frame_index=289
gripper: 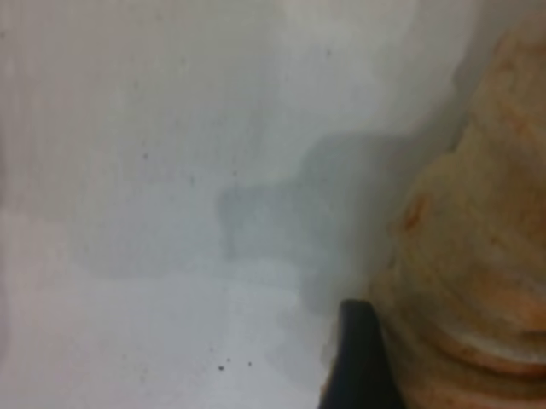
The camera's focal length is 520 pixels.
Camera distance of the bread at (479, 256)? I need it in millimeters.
Around 95 millimetres.

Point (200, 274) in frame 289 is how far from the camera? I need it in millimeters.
Looks like 146 millimetres.

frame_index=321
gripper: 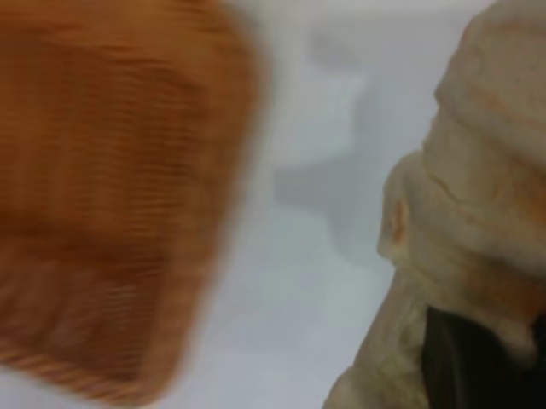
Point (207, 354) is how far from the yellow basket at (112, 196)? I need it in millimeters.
Estimated: 121 millimetres.

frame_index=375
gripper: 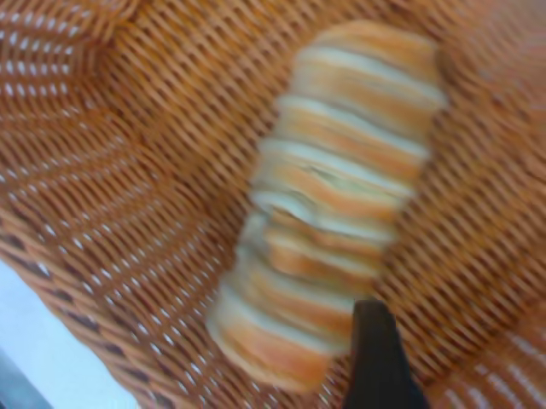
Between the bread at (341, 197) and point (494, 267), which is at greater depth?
That would be point (494, 267).

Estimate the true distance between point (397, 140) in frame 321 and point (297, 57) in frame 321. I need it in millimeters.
Somewhere around 75 millimetres.

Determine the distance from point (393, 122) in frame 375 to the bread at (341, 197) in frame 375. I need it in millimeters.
33 millimetres

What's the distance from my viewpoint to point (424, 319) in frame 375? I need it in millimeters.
I'd say 240 millimetres.

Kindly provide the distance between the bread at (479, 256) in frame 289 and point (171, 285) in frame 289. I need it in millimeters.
The distance is about 86 millimetres.

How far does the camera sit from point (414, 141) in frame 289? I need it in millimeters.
I'd say 123 millimetres.

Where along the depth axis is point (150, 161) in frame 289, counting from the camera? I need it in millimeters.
Somewhere near 130 millimetres.

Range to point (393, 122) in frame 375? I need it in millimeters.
The camera is 187 millimetres from point (393, 122) in frame 375.

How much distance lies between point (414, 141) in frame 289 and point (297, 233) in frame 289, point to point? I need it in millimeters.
About 38 millimetres apart.

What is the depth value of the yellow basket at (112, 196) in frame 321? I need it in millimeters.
Close to 313 millimetres.

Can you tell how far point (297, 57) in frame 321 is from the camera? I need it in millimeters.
Looks like 296 millimetres.

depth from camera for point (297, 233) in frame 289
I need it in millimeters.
That's 138 millimetres.

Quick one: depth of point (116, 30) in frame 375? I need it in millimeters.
Point (116, 30) in frame 375 sits about 241 millimetres away.

